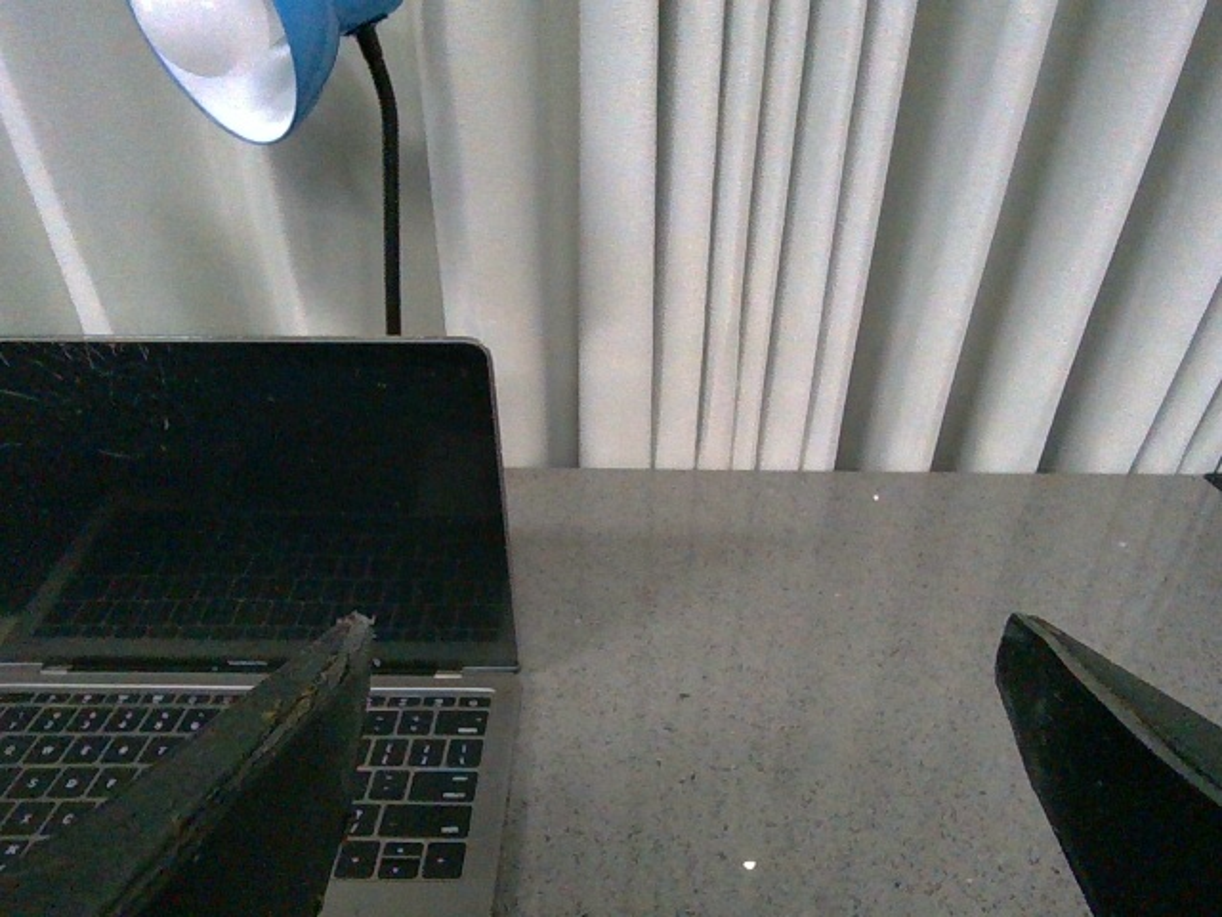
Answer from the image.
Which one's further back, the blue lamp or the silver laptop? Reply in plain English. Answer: Of the blue lamp and the silver laptop, the one sitting further away is the silver laptop.
